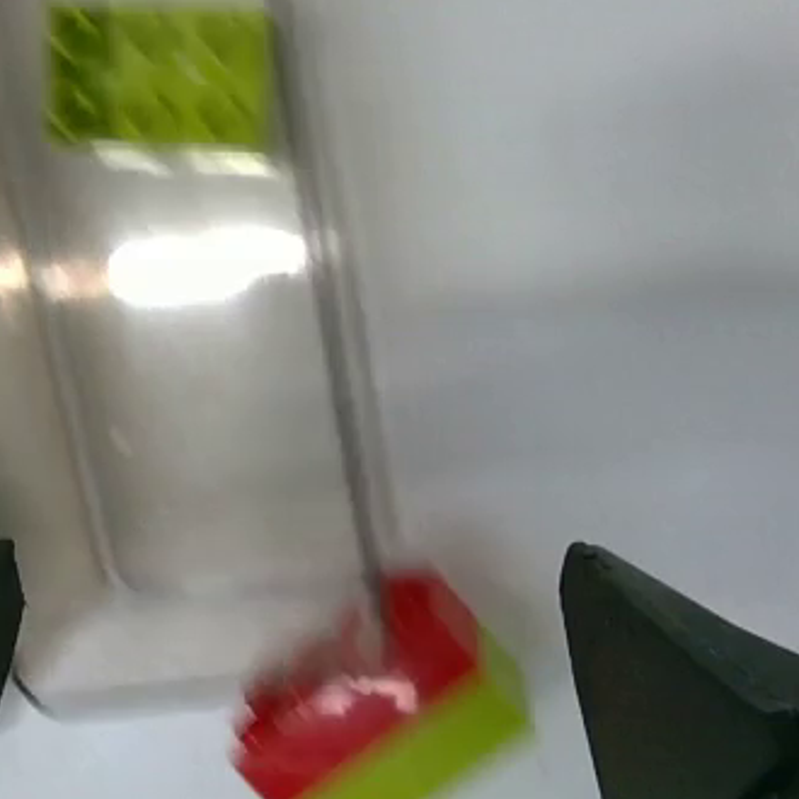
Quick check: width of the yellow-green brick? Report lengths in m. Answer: 0.029
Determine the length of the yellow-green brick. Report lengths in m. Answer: 0.047
